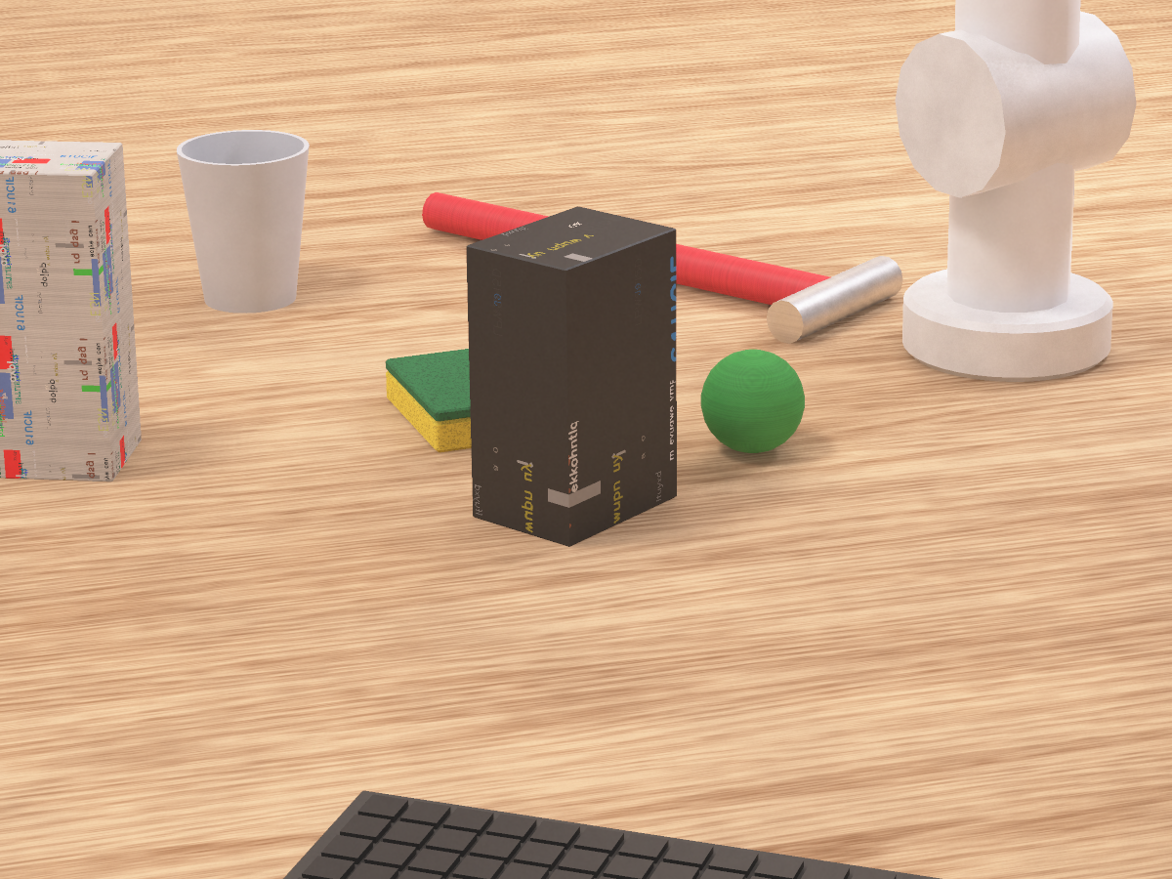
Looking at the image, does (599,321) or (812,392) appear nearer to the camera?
(599,321)

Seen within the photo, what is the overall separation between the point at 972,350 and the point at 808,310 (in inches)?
4.53

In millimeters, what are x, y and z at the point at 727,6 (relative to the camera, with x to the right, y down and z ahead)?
(121, -372, 2772)

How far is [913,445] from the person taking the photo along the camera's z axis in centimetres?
177.4

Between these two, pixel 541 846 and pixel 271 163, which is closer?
pixel 541 846

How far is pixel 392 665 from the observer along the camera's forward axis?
1511mm

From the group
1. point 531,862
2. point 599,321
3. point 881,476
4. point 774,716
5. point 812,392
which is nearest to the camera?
point 531,862

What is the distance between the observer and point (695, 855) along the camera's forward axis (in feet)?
4.25

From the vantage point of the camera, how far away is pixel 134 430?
5.832 ft

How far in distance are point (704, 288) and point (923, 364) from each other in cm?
18.4

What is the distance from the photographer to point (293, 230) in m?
2.00

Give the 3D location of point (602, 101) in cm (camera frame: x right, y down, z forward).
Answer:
(1.2, -26.0, 247.8)

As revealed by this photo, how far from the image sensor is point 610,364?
1636mm

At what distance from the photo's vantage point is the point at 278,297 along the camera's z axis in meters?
2.01

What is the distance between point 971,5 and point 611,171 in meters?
0.51

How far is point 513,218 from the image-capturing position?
2.11 metres

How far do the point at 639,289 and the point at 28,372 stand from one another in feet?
1.10
